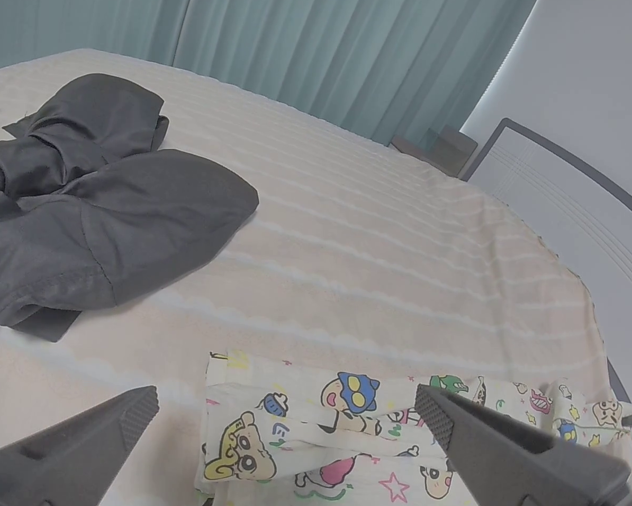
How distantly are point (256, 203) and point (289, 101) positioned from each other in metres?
1.252

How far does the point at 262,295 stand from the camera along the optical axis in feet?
0.862

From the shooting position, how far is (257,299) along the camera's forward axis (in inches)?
10.06

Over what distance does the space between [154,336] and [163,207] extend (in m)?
0.128

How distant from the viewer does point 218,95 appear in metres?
0.786

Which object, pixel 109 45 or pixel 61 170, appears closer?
pixel 61 170

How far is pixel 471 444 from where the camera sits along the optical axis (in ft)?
0.198

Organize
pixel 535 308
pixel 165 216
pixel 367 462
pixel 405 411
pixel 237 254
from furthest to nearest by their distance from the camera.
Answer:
pixel 535 308
pixel 237 254
pixel 165 216
pixel 405 411
pixel 367 462

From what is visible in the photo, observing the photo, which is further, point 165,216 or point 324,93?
point 324,93

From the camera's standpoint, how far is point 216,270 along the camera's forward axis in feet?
0.850

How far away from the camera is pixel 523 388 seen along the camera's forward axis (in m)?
0.319

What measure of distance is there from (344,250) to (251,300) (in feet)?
0.585

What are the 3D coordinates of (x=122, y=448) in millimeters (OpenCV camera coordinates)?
(-56, 59, 59)

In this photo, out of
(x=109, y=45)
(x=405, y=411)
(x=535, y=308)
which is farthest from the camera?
(x=109, y=45)

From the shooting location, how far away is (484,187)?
130.6 cm

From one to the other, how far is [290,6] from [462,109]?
118.7 centimetres

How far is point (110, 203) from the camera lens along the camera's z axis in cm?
20.6

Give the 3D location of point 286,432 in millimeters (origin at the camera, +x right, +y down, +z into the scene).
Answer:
(-17, 114, 156)

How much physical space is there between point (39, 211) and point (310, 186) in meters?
0.427

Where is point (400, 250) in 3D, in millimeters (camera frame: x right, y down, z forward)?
(148, -4, 473)

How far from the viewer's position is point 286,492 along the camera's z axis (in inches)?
5.18

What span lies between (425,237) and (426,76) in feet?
4.358

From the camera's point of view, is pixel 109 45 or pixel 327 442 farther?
pixel 109 45
